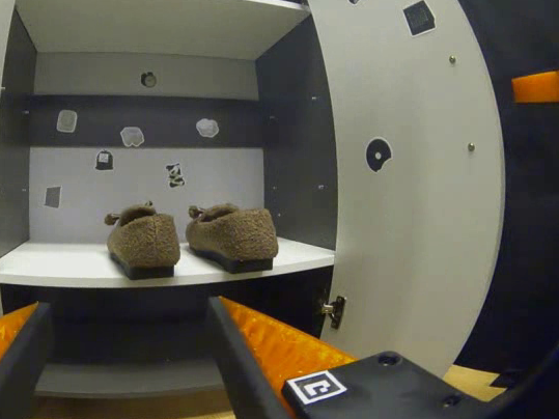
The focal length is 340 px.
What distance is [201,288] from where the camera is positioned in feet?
2.238

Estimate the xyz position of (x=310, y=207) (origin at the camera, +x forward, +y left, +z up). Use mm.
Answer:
(623, -59, 2)

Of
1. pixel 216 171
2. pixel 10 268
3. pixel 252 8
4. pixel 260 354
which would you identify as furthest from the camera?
pixel 216 171

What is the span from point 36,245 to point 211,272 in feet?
1.081

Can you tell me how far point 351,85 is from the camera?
0.465 m

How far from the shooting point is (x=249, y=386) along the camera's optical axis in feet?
0.318

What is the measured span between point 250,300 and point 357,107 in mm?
512

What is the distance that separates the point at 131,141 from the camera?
587mm

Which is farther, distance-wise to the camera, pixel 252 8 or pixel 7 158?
pixel 252 8

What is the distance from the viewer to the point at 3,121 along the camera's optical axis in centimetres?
30.4

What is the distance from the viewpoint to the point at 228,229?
431 millimetres

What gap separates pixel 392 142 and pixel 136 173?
1.556ft

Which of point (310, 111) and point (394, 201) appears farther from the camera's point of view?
point (310, 111)

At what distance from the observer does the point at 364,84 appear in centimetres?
44.1

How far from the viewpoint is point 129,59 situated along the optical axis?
554 mm

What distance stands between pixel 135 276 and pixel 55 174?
1.123 feet

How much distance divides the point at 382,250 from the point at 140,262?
316 millimetres

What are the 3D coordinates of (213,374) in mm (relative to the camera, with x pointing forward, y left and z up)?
(536, 81, -343)

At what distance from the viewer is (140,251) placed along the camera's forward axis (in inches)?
14.20

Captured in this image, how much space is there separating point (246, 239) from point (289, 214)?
0.854 ft

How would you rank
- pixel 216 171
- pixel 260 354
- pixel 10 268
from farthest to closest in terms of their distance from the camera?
pixel 216 171 > pixel 10 268 > pixel 260 354

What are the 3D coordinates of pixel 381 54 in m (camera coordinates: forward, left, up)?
(0.400, -0.161, 0.217)
